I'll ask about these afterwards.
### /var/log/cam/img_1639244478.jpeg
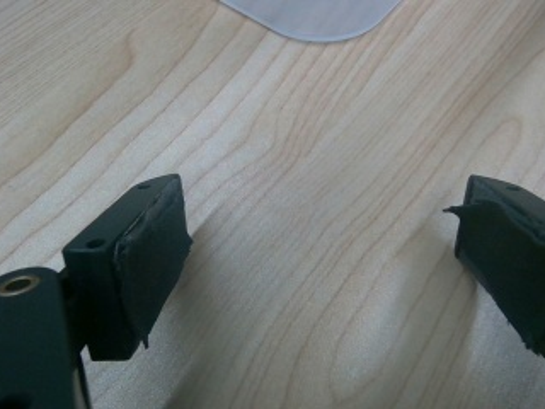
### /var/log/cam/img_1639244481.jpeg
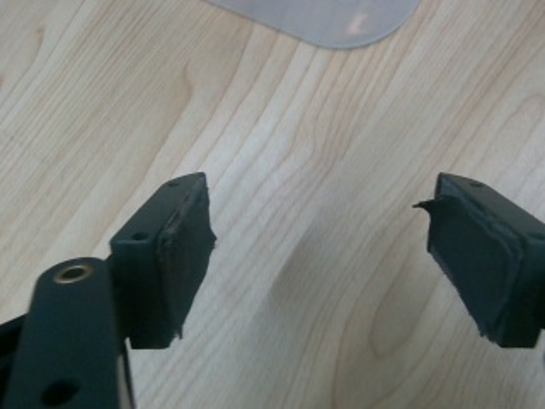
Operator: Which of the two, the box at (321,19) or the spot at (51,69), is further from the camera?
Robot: spot at (51,69)
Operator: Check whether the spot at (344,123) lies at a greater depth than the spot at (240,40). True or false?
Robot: False.
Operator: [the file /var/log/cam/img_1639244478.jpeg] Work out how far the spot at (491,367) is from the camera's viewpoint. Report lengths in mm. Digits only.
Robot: 87
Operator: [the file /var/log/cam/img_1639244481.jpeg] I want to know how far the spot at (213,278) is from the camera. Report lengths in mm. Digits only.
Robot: 134
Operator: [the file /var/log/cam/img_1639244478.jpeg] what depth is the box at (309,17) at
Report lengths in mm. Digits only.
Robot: 139
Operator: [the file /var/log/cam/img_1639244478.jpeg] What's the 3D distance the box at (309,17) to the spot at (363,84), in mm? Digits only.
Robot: 37
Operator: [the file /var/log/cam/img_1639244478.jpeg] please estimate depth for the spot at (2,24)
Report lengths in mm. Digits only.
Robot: 144
